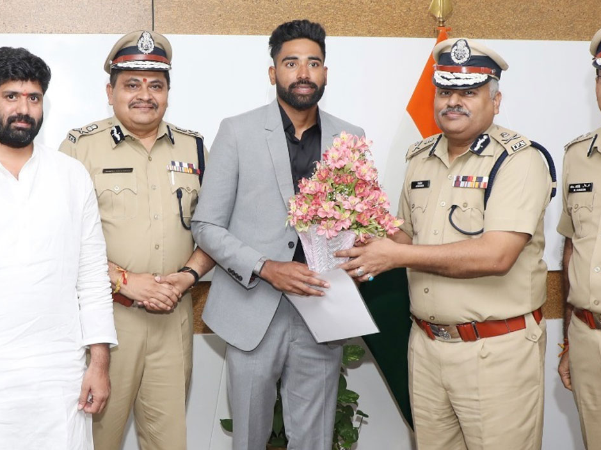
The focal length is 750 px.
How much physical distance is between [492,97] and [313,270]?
3.18ft

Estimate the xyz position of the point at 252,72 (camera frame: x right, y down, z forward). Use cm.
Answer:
(-24, -76, 375)

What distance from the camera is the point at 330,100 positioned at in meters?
3.82

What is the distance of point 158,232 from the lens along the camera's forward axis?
3.02 meters

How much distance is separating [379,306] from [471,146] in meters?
1.02

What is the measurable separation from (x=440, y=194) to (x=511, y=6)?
1.64 m

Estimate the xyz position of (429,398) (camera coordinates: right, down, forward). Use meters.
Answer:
(0.49, 0.67, 2.85)

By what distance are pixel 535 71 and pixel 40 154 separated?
2596mm

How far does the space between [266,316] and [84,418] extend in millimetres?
717

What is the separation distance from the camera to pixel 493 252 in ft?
8.59

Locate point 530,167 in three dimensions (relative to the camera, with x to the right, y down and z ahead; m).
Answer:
(0.84, -0.21, 2.71)

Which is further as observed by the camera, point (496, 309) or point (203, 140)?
point (203, 140)

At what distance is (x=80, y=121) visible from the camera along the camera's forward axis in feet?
12.1

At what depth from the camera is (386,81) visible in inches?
152

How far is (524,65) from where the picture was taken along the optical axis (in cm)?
393

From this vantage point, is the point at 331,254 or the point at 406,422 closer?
the point at 331,254

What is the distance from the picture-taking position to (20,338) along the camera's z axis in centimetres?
240

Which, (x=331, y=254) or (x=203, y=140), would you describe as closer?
(x=331, y=254)

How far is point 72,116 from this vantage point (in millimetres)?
3676

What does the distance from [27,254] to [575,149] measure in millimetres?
2097

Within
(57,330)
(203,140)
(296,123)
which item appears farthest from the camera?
(203,140)

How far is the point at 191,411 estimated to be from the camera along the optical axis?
3810 millimetres

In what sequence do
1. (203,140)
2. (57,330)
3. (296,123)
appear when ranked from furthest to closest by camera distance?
(203,140) → (296,123) → (57,330)
